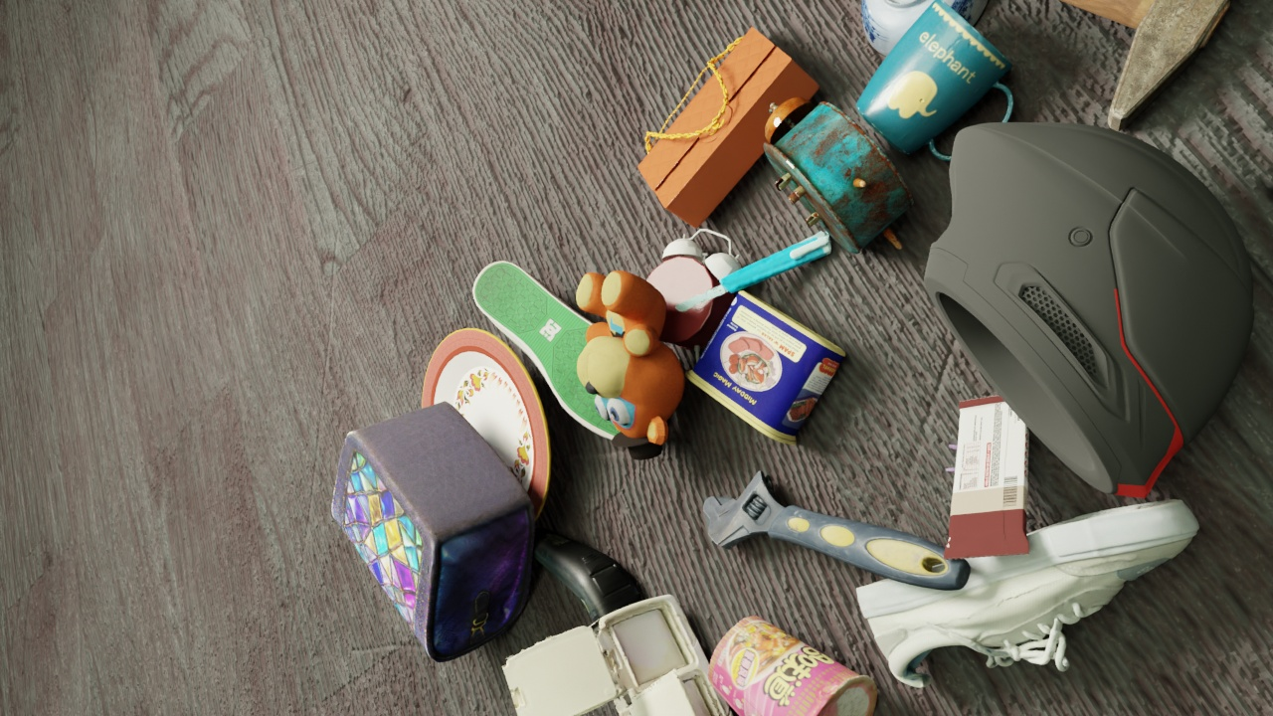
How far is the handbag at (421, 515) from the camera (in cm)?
94.3
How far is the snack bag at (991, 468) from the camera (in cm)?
65.8
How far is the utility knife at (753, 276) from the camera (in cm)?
81.9
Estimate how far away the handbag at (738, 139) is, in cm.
87.1
